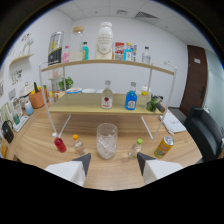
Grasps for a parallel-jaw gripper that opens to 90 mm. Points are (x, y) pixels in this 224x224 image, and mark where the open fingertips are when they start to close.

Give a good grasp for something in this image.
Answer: [[52, 139], [61, 141]]

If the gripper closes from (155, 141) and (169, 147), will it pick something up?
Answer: No

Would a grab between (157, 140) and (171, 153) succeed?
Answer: No

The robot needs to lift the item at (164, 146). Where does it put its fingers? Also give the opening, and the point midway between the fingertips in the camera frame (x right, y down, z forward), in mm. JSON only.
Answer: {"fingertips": [[161, 137], [171, 152]], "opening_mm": 87, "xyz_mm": [219, 130, 283]}

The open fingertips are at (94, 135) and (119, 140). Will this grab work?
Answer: Yes

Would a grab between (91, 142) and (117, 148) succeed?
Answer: No

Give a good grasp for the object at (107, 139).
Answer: [[94, 135], [120, 136]]

